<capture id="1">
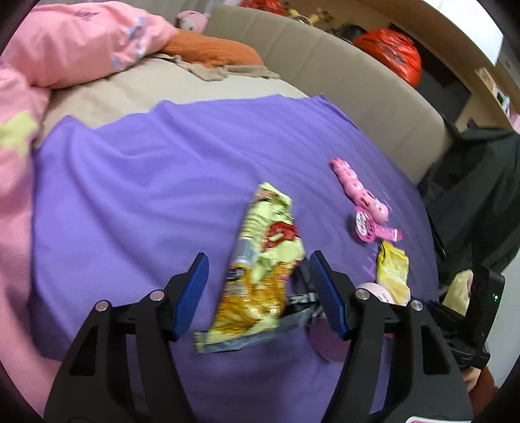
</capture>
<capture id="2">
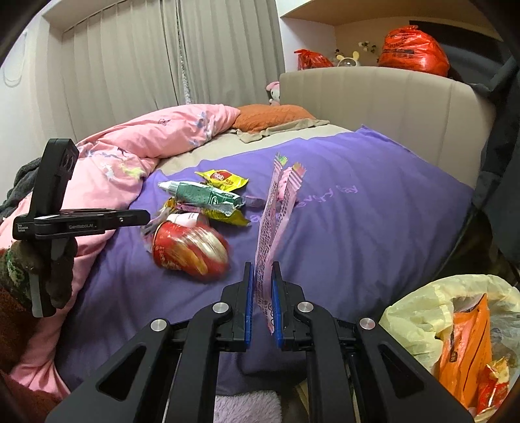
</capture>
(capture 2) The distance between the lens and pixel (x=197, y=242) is 25.1 cm.
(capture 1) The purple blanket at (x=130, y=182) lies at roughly 14.9 cm from the camera.
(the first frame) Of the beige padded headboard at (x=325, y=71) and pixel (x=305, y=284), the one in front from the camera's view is pixel (x=305, y=284).
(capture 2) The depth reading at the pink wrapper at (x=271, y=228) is 11.2 cm.
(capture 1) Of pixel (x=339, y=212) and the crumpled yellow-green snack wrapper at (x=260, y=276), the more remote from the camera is pixel (x=339, y=212).
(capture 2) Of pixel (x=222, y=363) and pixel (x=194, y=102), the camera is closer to pixel (x=222, y=363).
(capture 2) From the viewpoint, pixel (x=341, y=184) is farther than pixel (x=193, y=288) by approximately 16.5 cm.
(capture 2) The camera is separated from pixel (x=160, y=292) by 24.9 cm.
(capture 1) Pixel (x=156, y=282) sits 11.7 cm from the camera.
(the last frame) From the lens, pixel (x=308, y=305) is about 7.4 cm away.
